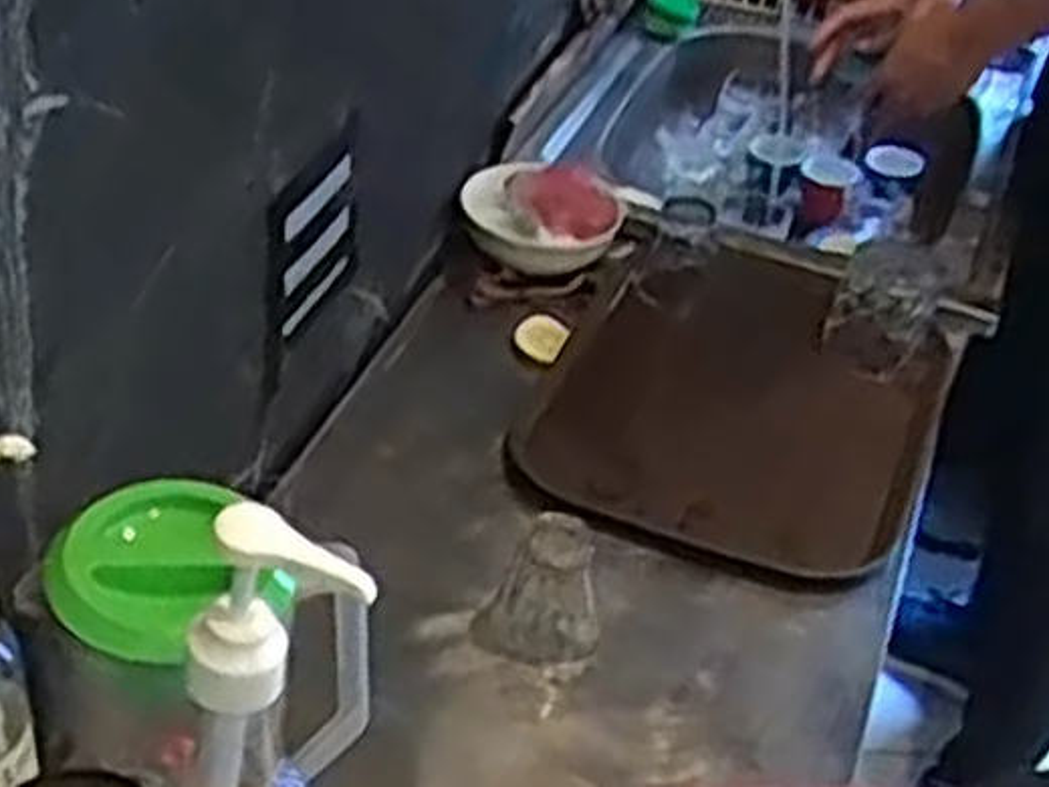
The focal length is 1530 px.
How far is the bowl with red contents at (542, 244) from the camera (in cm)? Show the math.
Edges: (460, 208), (627, 209)
Actual size: about 15.3 cm
Apparent size = sqrt((627 - 460)^2 + (209 - 208)^2) = 167 px
Depth = focal length * actual size / apparent size = 1530 * 15.3 / 167 = 140.2 cm
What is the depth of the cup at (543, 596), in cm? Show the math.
Edges: (543, 512), (543, 664)
Actual size: about 10.4 cm
Apparent size = 664 - 512 = 152 px
Depth = focal length * actual size / apparent size = 1530 * 10.4 / 152 = 104.7 cm
